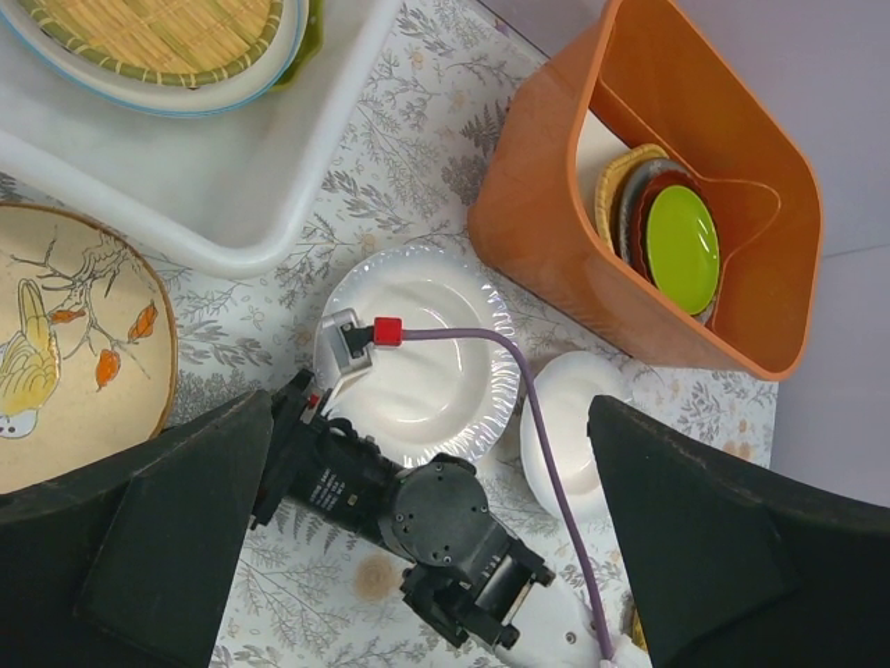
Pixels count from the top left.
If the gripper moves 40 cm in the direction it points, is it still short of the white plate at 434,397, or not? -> Nope.
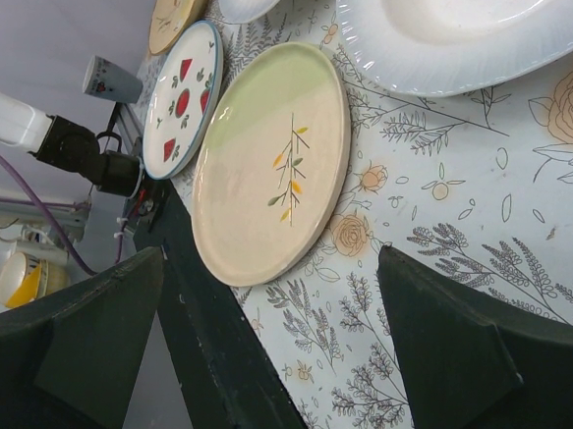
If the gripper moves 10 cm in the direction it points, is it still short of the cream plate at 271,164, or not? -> Yep.
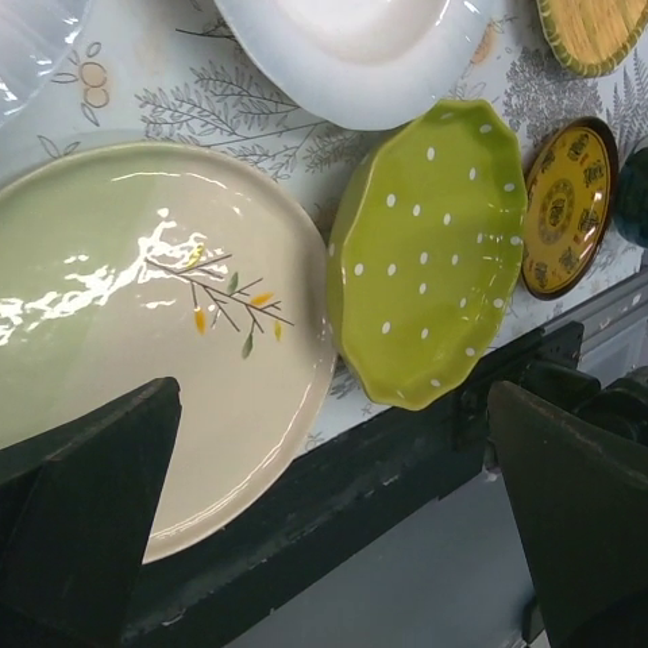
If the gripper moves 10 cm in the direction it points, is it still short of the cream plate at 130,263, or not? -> Nope.
